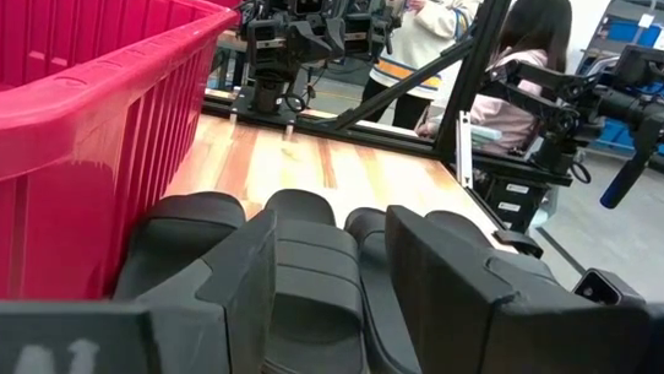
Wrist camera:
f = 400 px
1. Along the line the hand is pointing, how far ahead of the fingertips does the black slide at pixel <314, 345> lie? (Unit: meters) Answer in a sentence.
The fingertips would draw level with the black slide at pixel <314, 345> after a forward move of 0.119 meters.
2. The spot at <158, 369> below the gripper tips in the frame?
Yes.
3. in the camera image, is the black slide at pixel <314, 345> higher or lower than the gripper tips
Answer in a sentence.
In the camera image, the black slide at pixel <314, 345> appears lower than the gripper tips.
